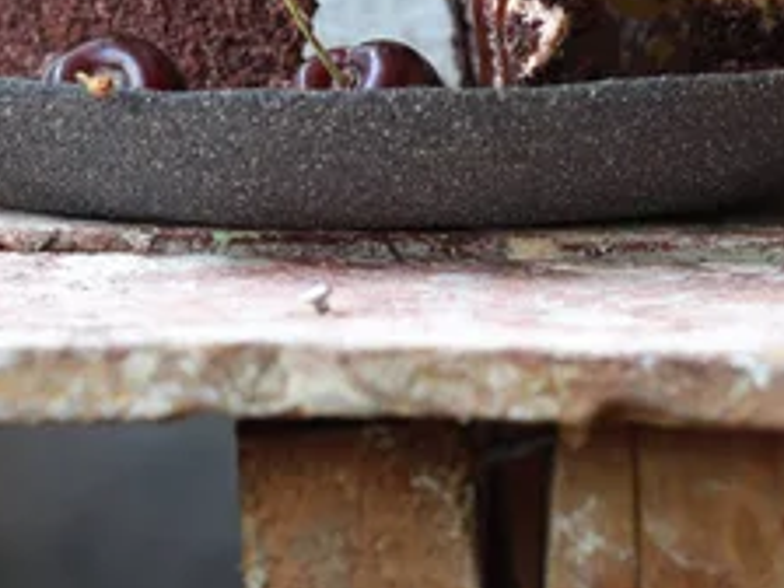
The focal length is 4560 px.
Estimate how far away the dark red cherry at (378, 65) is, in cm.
79.1
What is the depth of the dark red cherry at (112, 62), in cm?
78.4
